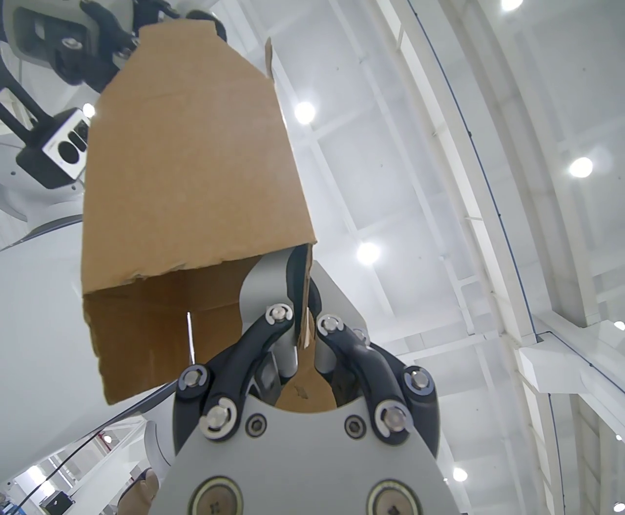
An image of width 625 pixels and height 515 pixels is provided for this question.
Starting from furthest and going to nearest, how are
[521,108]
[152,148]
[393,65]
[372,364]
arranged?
1. [393,65]
2. [521,108]
3. [152,148]
4. [372,364]

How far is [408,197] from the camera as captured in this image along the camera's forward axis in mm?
4554

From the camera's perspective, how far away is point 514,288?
401.2cm

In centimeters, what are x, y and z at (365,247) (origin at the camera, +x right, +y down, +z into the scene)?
(128.7, -34.8, 490.9)

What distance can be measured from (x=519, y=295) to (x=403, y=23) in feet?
16.788

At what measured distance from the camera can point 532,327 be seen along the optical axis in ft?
12.939

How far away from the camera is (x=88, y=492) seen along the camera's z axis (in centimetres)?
395.4

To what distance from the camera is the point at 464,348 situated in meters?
4.740

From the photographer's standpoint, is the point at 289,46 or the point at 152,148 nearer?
the point at 152,148

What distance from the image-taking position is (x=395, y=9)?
350.1 centimetres

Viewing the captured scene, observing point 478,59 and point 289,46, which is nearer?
point 478,59

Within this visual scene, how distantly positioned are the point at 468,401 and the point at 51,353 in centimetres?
646.4

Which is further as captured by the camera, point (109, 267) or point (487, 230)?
point (487, 230)

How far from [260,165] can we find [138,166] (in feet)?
0.179

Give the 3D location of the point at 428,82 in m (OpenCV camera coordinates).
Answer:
(2.100, -3.053, 3.748)

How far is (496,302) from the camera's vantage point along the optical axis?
177.03 inches

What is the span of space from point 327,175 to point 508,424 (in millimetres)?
6496

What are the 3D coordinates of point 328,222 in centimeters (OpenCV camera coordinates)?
(51.9, -87.6, 501.0)

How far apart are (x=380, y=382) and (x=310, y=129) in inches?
209.00

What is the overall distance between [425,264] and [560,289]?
222.2cm

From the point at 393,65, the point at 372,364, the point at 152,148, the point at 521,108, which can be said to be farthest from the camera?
the point at 393,65

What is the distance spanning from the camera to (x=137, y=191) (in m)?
0.099

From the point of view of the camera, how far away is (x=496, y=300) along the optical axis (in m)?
4.486
